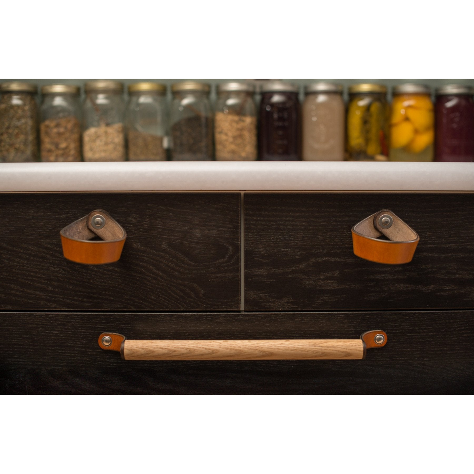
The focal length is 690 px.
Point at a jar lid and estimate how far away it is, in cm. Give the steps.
Pixel: (411, 89)
Edge pixels: (392, 89), (431, 89)
Span in pixels = 431 − 392 = 39 px
True span ≈ 8.2 cm
Depth = focal length × true span ÷ span in pixels = 690 × 8.2 ÷ 39 = 145.1 cm
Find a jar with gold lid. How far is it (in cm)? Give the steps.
Pixel: (146, 121)
Edge pixels: (146, 160), (147, 82)
Span in pixels = √((147 − 146)² + (160 − 82)²) = 78 px
True span ≈ 16.7 cm
Depth = focal length × true span ÷ span in pixels = 690 × 16.7 ÷ 78 = 147.7 cm
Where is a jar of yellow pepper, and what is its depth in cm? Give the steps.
Pixel: (411, 123)
Edge pixels: (411, 160), (412, 83)
Span in pixels = √((412 − 411)² + (160 − 83)²) = 77 px
True span ≈ 16.3 cm
Depth = focal length × true span ÷ span in pixels = 690 × 16.3 ÷ 77 = 146.1 cm
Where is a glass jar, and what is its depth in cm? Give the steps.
Pixel: (103, 121)
Edge pixels: (103, 80), (103, 160)
Span in pixels = 160 − 80 = 80 px
True span ≈ 17.1 cm
Depth = focal length × true span ÷ span in pixels = 690 × 17.1 ÷ 80 = 147.5 cm
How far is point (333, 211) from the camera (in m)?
1.392
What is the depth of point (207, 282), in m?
1.404
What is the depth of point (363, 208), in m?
1.391
